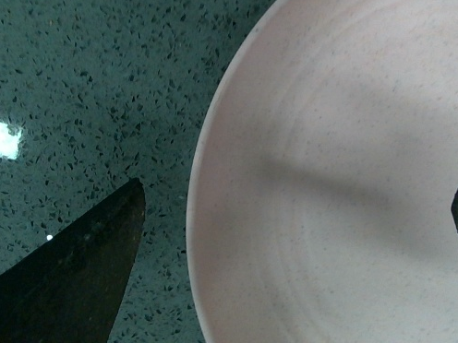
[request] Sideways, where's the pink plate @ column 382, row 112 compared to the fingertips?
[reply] 3.7 centimeters right
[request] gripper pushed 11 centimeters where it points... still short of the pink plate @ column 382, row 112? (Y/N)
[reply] N
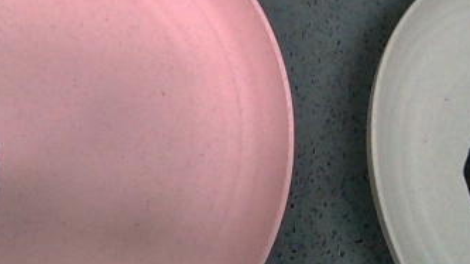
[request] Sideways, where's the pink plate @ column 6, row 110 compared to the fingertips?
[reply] 8.1 centimeters left
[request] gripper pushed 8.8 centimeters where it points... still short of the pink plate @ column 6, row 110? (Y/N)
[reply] Y
